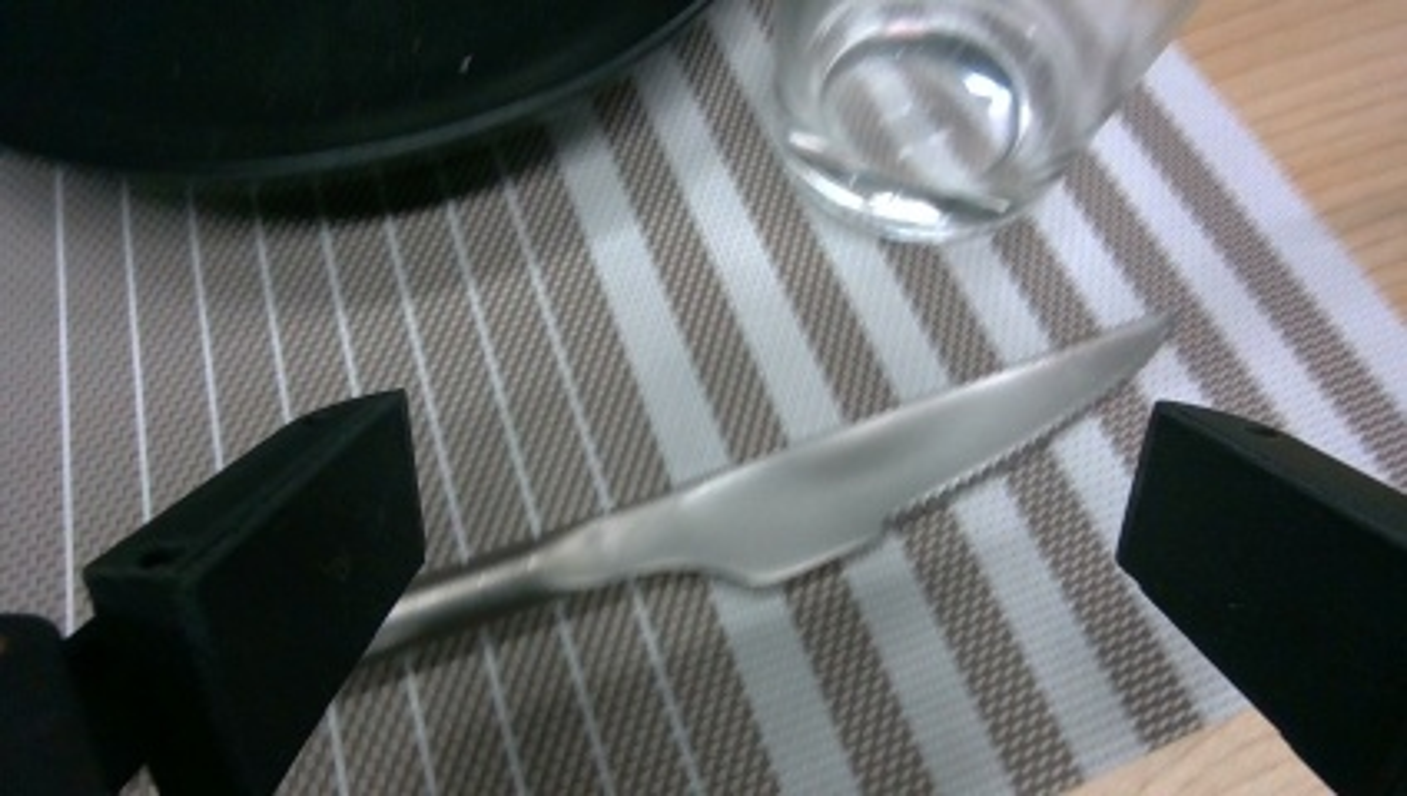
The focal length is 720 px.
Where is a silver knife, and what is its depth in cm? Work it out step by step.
Position in the image: (781, 499)
Opposite edges: (757, 460), (798, 575)
Size in pixels = sqrt((798 - 757)^2 + (575 - 460)^2) = 122 px
Real size: about 2.1 cm
Depth = focal length * real size / size in pixels = 720 * 2.1 / 122 = 12.4 cm
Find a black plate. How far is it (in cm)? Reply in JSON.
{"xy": [303, 67], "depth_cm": 15.3}
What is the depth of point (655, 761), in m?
0.112
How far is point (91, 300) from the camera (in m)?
0.141
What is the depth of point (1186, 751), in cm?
11.4
